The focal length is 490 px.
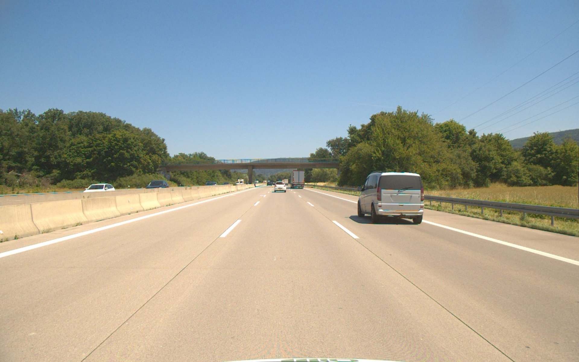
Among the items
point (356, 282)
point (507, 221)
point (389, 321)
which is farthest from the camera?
point (507, 221)

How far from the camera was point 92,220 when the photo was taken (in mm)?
17417

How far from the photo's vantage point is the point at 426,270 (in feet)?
27.7

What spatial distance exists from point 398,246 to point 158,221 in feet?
32.4

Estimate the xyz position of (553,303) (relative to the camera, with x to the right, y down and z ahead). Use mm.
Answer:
(3345, 1537, 6289)

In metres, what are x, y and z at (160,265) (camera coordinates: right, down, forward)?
(-2.40, 1.50, 8.75)

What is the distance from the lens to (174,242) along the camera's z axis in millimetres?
11971

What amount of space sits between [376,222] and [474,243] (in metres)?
6.21

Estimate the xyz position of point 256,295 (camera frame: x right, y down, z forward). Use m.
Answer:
(-0.51, 1.50, 6.55)

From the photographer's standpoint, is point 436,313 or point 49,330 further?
point 436,313

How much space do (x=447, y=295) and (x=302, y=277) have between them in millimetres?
2271

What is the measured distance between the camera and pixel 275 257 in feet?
32.3

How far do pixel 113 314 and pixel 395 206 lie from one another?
12713 millimetres

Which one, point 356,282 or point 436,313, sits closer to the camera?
point 436,313

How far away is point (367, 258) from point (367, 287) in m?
2.72

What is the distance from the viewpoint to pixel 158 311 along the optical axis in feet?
18.6

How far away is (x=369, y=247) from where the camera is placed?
11.4m

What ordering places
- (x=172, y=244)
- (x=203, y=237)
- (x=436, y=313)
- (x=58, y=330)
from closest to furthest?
(x=58, y=330)
(x=436, y=313)
(x=172, y=244)
(x=203, y=237)

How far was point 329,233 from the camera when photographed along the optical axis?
1438 cm

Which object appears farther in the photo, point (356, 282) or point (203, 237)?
point (203, 237)

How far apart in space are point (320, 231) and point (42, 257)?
7995 millimetres

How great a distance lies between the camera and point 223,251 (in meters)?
10.6

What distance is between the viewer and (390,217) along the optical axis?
17.5m
